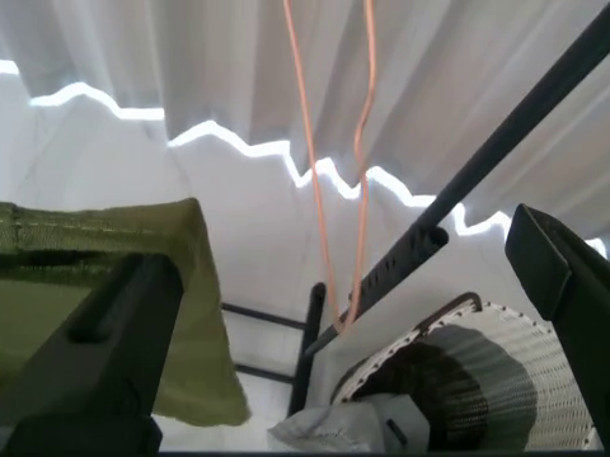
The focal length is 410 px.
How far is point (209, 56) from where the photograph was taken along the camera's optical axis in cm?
107.1

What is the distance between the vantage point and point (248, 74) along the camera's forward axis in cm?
107.6

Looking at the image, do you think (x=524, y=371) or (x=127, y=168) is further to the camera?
(x=127, y=168)

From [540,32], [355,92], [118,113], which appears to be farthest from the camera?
[118,113]

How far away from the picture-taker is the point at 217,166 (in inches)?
50.59

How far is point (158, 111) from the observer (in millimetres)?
1282

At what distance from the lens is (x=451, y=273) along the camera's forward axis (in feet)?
4.231

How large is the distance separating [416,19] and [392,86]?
0.584 ft

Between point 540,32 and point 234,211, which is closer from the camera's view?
point 540,32

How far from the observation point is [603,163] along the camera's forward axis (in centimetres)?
104.4

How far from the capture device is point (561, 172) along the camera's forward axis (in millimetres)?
1118

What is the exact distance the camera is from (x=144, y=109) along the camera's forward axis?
1286mm

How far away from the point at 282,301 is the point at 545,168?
82.5 cm

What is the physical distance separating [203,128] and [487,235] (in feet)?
3.286

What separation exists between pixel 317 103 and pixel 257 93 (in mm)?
182

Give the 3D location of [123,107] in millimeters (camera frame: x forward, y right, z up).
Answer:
(1287, -556, 374)

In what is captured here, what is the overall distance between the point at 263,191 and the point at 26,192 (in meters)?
0.644

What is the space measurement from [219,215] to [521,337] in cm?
83.9

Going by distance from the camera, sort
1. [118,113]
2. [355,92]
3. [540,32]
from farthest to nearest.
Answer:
1. [118,113]
2. [355,92]
3. [540,32]

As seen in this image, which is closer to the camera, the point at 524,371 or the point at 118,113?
the point at 524,371

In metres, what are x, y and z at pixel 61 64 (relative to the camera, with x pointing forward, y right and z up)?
(1.182, -0.687, 0.466)

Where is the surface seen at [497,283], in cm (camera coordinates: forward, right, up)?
(130.8, 62.5, -17.9)

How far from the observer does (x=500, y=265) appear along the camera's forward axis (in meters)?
1.337
